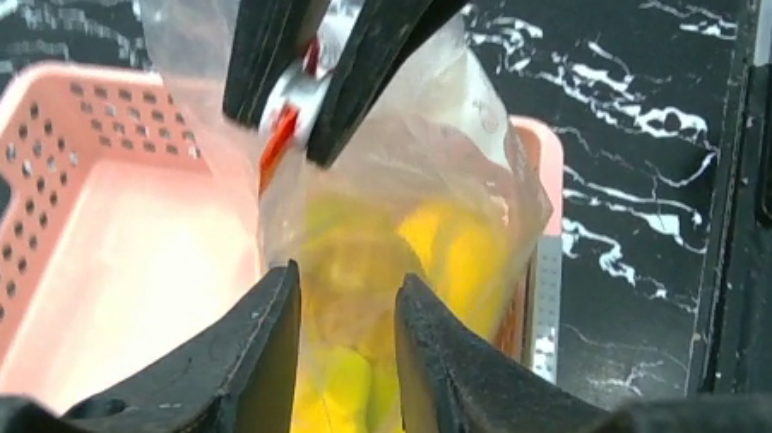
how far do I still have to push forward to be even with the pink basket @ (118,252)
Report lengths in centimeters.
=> Around 15.4 centimeters forward.
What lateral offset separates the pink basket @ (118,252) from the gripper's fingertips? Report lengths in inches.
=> Should be 5.5 inches to the left.
